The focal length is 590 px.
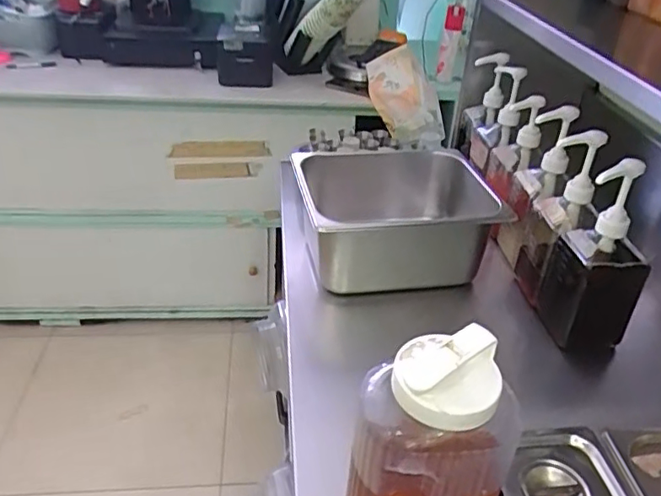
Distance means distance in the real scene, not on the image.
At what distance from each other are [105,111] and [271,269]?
0.697 metres

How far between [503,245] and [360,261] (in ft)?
1.092

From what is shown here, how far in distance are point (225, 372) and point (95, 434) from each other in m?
0.424

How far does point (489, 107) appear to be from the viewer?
4.051 ft

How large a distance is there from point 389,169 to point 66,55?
47.58 inches

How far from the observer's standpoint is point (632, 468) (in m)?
0.705

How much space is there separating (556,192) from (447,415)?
0.631m

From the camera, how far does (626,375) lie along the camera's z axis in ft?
2.819

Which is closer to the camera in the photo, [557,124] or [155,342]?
[557,124]

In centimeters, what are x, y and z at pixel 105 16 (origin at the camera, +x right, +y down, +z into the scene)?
(-64.8, -66.8, 170.3)

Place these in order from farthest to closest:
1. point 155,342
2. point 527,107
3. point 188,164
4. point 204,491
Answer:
point 155,342
point 188,164
point 204,491
point 527,107

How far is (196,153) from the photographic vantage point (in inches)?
67.33

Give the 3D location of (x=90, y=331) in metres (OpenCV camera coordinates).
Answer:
(-0.814, 0.282, 2.005)

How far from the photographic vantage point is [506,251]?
3.564 feet

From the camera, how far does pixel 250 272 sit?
198.8 cm

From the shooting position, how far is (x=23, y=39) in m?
1.821

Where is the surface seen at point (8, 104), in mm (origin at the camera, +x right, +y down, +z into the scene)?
(-846, -377, 1553)

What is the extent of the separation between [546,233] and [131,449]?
1346 millimetres

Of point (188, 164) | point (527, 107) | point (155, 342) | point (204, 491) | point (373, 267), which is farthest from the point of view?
point (155, 342)

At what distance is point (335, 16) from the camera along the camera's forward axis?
151.3cm

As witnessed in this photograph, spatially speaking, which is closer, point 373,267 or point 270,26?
point 373,267

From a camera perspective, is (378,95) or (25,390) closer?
(378,95)

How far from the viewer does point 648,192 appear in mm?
1190
